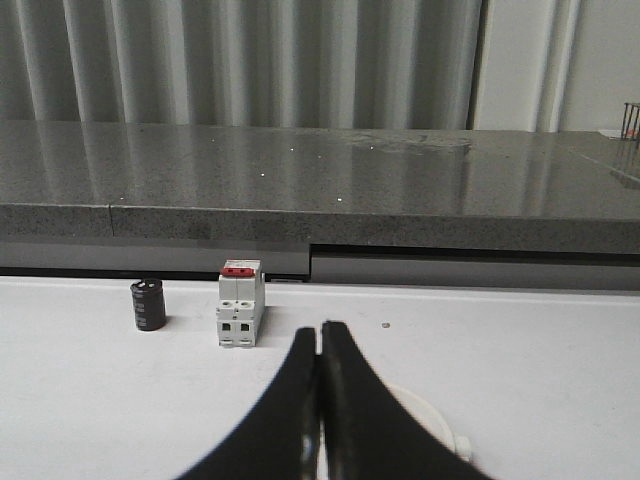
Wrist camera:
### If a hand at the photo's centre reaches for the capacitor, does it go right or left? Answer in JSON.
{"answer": "left"}

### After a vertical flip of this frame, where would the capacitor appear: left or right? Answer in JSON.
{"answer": "left"}

